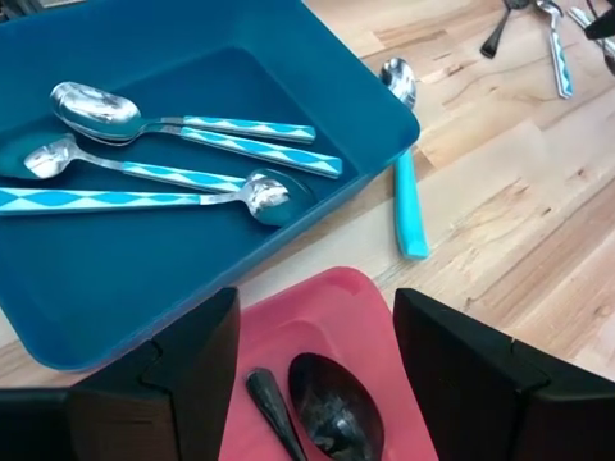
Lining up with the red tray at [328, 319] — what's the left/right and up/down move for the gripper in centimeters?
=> right: 2.1, then down: 8.9
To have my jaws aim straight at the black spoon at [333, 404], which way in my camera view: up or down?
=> down
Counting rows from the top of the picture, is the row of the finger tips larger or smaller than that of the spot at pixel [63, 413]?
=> smaller
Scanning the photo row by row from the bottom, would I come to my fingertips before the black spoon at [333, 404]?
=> no
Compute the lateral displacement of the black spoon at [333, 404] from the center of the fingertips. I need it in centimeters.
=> right: 2.1
